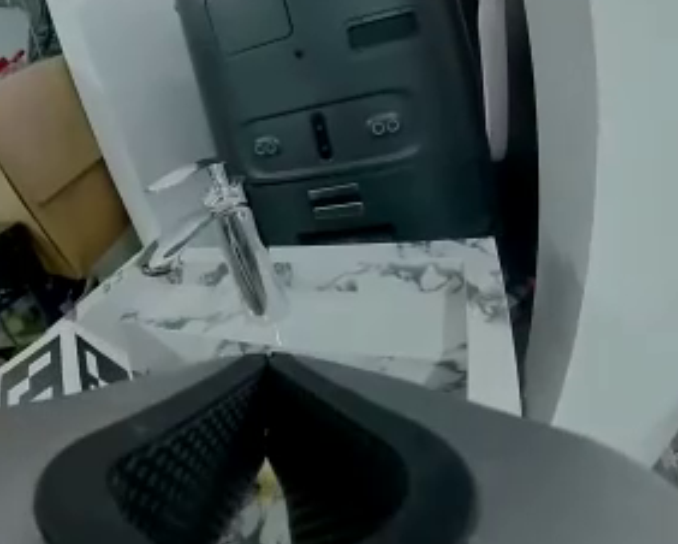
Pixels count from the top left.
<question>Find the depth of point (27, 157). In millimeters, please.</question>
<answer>537</answer>
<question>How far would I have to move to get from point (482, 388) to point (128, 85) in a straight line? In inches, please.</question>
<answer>33.1</answer>
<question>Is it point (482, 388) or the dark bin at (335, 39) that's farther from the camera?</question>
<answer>dark bin at (335, 39)</answer>
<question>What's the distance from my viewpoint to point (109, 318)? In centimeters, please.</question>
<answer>40.7</answer>
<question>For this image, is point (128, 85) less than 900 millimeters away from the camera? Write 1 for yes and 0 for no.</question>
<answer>1</answer>
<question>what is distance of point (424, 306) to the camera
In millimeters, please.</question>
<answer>352</answer>
